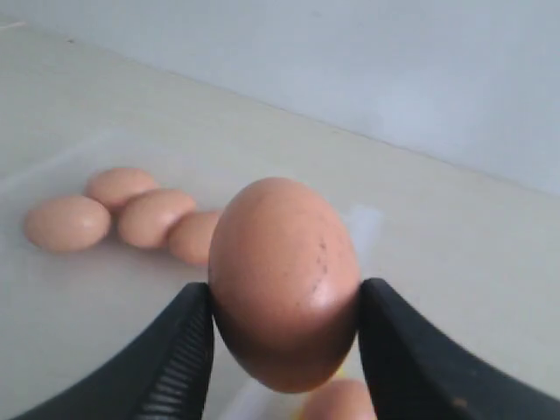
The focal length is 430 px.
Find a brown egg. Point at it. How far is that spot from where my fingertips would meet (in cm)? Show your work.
Where the fingertips would meet: pixel (283, 314), depth ≈ 12.0 cm
Brown egg: pixel (284, 271), depth ≈ 9.8 cm
Forward = object depth - fingertip depth = 9.8 - 12.0 = -2.2 cm
Right of the fingertips ≈ 0.0 cm
Down from the fingertips ≈ -1.6 cm
Distance = √(forward² + right² + down²) = √((-2.2)² + 0.0² + (-1.6)²) = 2.7 cm
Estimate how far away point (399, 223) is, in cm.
38.6
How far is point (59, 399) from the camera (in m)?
0.068
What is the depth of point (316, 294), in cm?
9.8
